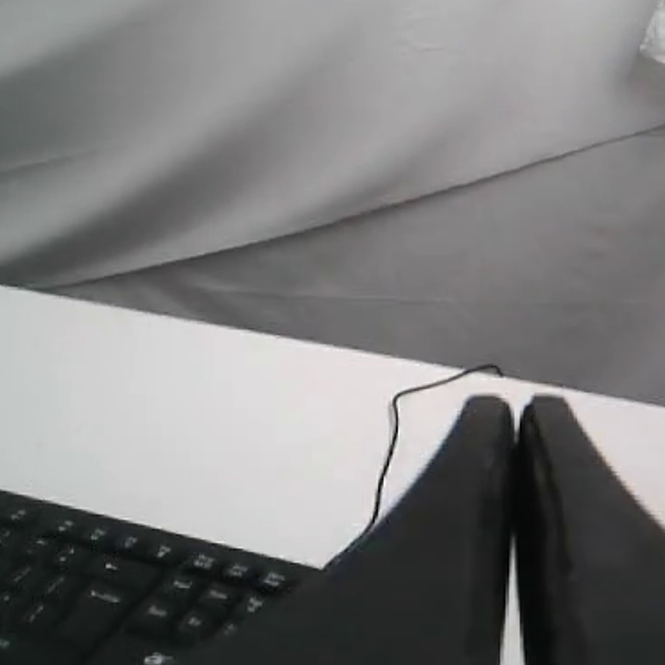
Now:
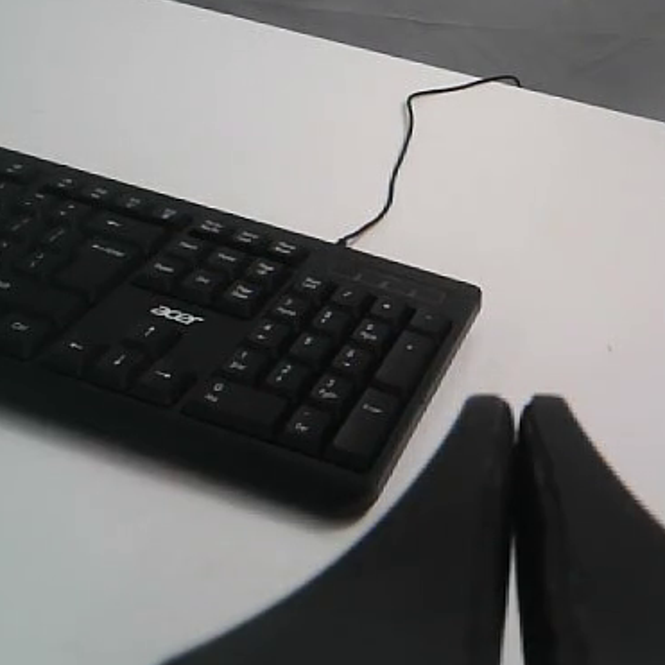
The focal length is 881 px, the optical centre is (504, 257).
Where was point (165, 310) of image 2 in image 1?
[157, 659]
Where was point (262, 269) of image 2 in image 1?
[252, 605]
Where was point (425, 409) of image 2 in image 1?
out of view
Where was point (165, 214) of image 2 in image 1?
[160, 551]
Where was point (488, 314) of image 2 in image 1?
hidden
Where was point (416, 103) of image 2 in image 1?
[402, 402]
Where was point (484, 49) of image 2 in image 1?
[469, 323]
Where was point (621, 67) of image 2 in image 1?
[599, 332]
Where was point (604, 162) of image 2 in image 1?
hidden
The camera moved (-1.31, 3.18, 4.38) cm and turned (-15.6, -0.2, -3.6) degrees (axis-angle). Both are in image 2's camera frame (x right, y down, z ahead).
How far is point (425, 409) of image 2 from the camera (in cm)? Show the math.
In image 1: out of view, so can't triangulate
Estimated depth ≈ 37.4 cm
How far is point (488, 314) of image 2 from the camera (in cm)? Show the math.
In image 1: hidden, so can't triangulate
Estimated depth ≈ 44.3 cm
